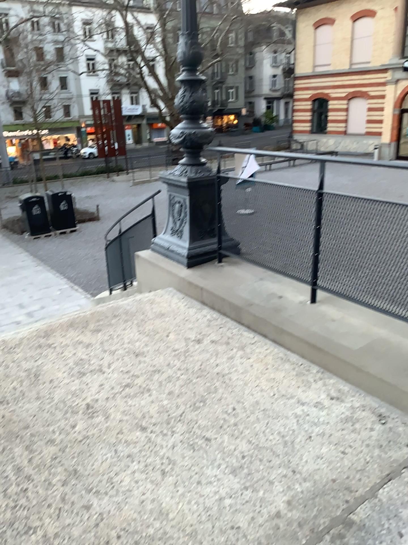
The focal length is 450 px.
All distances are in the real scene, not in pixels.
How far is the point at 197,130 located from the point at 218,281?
1327 millimetres

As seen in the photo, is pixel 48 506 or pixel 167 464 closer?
pixel 48 506

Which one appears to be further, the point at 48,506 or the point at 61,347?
the point at 61,347

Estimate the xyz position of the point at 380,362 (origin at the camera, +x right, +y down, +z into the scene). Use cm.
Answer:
(97, 52, 248)

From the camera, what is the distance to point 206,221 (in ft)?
13.5

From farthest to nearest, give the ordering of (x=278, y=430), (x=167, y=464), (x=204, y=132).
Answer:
(x=204, y=132) → (x=278, y=430) → (x=167, y=464)

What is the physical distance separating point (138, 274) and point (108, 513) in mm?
2867

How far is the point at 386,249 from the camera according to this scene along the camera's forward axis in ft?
8.61

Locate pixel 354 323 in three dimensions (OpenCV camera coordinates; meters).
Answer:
(0.96, 0.36, 2.86)

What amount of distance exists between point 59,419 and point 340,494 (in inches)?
55.0

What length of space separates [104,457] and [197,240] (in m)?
2.36

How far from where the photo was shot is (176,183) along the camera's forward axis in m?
4.06

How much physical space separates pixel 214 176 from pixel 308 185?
3.83 ft

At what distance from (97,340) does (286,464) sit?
1619mm

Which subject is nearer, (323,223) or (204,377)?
(204,377)

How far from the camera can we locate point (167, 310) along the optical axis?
352 centimetres

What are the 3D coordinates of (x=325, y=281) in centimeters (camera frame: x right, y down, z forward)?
(84, 10, 311)

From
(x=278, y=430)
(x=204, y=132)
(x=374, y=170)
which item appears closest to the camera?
(x=278, y=430)

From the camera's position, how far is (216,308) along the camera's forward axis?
3.48 metres

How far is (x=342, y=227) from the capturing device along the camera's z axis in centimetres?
288

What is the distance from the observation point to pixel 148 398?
8.11 feet

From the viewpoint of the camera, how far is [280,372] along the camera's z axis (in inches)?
104

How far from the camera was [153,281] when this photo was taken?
4.28 metres
